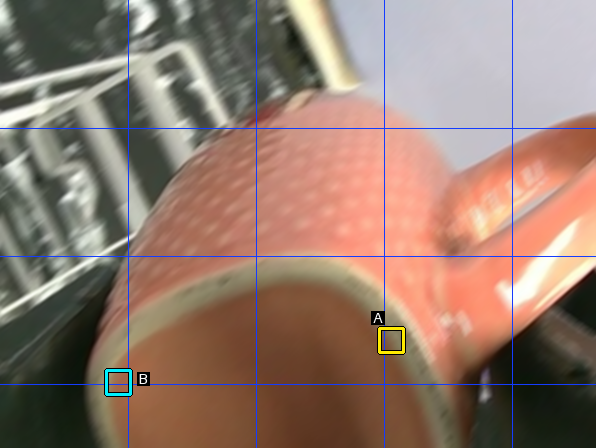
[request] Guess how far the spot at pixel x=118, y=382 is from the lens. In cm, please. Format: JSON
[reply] {"estimate_cm": 9.7}
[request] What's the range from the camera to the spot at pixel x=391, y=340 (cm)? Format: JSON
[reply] {"estimate_cm": 9.2}
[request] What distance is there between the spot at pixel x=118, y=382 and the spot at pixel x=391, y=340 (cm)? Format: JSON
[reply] {"estimate_cm": 3.7}
